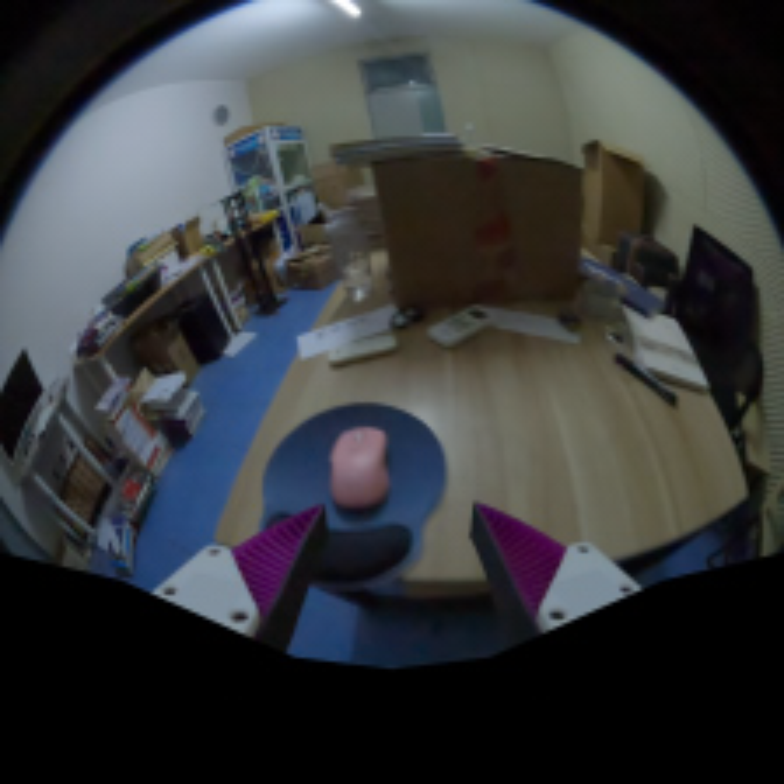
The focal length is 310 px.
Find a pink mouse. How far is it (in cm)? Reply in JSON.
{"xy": [362, 477], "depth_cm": 30.9}
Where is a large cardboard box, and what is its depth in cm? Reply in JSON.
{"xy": [460, 225], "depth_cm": 48.6}
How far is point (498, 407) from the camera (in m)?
0.40
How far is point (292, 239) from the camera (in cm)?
287.8
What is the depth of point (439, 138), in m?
0.43
